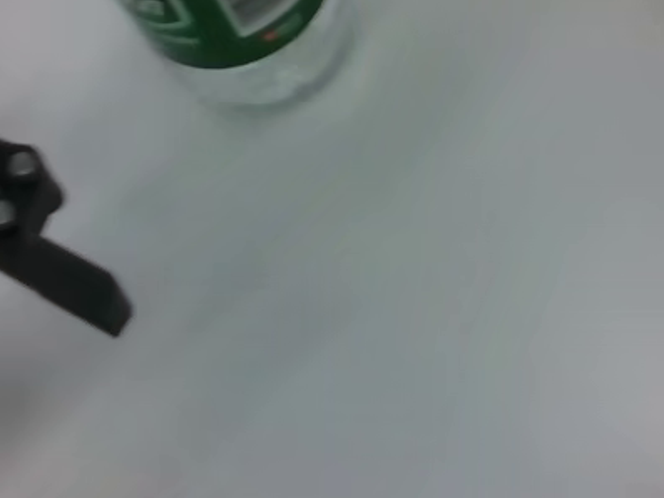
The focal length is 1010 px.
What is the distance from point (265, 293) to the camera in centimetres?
27.7

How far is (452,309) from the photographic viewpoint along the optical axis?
262 millimetres

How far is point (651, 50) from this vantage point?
0.910 ft

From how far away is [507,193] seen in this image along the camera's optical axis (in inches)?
10.67

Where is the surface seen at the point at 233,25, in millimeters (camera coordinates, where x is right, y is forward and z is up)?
(-25, 254, 56)

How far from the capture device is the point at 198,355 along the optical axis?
0.275 metres

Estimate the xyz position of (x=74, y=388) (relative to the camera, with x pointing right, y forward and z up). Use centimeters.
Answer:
(-7.0, 28.0, -3.8)

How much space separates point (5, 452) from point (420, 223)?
128 millimetres

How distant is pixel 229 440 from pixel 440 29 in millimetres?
133

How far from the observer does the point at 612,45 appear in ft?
0.921

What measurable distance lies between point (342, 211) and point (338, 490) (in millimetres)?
76

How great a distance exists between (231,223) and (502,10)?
100mm

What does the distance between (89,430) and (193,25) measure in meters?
0.110

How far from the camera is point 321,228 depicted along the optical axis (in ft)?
0.921

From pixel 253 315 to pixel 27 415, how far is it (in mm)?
67

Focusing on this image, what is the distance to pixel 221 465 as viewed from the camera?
0.859ft

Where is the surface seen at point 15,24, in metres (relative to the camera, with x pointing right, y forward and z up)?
(-0.103, 0.337, 0.074)

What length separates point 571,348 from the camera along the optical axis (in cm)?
25.1
